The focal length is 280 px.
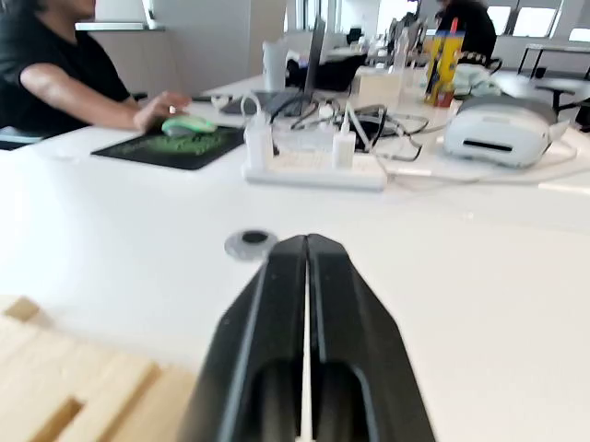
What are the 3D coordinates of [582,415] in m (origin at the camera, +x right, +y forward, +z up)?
(0.155, 0.148, -0.101)

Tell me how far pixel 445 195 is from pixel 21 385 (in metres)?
0.392

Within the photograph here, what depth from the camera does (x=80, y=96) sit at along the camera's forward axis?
60.2 centimetres

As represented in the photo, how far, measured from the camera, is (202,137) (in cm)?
52.6

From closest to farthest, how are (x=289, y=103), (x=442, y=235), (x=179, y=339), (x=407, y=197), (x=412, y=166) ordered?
(x=179, y=339), (x=442, y=235), (x=407, y=197), (x=412, y=166), (x=289, y=103)

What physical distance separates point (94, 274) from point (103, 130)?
1.550 feet

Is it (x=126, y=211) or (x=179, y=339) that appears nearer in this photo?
(x=179, y=339)

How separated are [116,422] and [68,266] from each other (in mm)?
172

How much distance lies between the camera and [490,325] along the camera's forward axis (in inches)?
7.68

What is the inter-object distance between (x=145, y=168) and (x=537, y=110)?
23.11 inches

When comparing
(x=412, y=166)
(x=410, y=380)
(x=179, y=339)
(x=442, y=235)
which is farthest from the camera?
(x=412, y=166)

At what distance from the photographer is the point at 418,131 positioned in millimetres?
531

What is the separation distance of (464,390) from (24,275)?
344 mm

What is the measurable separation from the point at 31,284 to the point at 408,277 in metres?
0.309

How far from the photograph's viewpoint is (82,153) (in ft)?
1.514

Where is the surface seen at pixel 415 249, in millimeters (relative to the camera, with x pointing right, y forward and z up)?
(106, 257, -14)

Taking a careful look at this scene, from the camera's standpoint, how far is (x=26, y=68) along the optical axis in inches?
24.45

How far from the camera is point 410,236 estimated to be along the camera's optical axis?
0.892 feet

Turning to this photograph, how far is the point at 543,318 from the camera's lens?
0.198 m

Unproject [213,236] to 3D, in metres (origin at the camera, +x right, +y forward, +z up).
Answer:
(-0.086, 0.275, -0.002)

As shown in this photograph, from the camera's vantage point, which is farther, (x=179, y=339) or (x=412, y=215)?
(x=412, y=215)

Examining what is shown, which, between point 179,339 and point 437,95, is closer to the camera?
point 179,339

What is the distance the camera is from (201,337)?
0.600 ft
